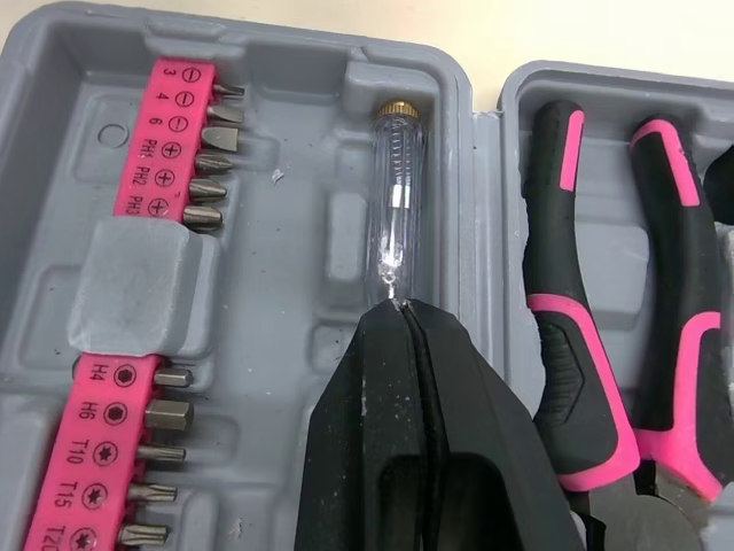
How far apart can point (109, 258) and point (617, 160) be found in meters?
0.138

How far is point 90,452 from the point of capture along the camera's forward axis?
0.293 feet

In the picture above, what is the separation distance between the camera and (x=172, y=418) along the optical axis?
0.094 meters

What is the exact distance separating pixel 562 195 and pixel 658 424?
58mm

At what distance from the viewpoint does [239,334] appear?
0.106m

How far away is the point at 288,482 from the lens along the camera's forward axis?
0.096 metres

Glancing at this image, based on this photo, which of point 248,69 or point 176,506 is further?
point 248,69

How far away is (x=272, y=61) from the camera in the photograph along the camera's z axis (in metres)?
0.124

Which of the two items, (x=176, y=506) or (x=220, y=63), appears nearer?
(x=176, y=506)

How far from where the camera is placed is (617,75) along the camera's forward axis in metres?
0.124

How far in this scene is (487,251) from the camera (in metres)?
0.109

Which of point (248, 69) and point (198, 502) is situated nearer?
point (198, 502)

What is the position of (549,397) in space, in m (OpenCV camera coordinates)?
(0.042, 0.027, 0.102)

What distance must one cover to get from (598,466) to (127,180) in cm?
12.6

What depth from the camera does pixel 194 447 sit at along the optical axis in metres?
0.098

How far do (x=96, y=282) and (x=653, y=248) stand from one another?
5.47 inches

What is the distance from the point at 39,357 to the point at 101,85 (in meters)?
0.076

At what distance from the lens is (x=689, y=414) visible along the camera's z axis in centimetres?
9.9

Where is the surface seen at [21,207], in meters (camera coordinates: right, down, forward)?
(-0.084, -0.017, 0.109)

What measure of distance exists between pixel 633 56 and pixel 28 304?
19.4cm

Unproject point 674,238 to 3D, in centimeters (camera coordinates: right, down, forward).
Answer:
(8.1, -1.1, 11.6)
